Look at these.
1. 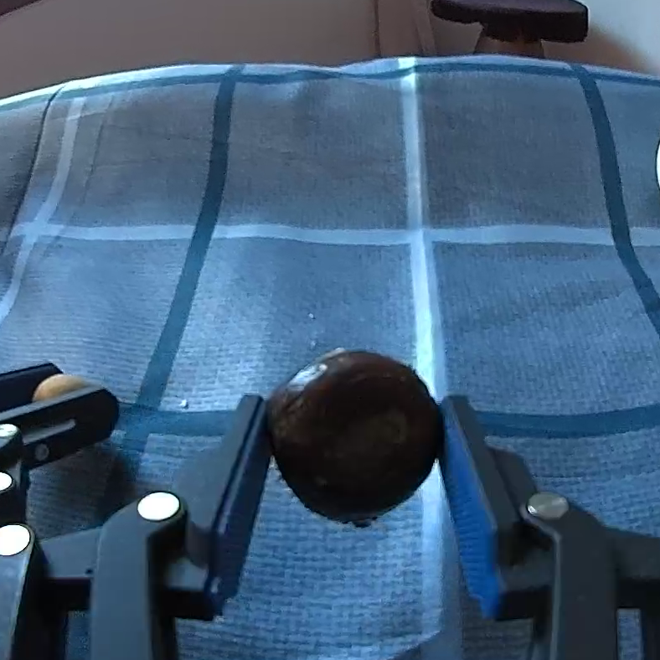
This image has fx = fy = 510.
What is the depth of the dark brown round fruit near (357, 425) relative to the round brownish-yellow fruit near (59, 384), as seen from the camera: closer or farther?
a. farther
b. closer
b

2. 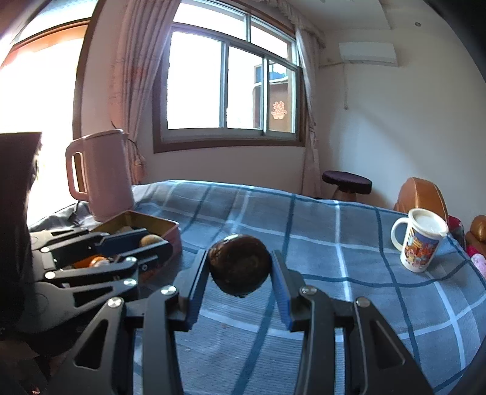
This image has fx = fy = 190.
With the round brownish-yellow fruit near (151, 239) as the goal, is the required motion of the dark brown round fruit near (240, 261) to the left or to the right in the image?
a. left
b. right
a

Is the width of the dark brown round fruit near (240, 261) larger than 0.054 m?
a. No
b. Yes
a

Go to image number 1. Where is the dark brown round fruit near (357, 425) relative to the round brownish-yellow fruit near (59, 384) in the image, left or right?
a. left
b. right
b

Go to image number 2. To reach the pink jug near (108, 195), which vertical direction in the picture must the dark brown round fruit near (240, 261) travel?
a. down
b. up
b

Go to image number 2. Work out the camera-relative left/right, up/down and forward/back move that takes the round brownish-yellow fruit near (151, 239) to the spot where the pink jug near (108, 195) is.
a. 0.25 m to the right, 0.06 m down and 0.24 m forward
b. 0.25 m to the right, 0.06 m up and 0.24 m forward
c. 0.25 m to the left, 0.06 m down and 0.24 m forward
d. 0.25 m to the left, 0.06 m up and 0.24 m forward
d

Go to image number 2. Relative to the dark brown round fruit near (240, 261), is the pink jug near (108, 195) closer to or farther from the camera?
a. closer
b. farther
b

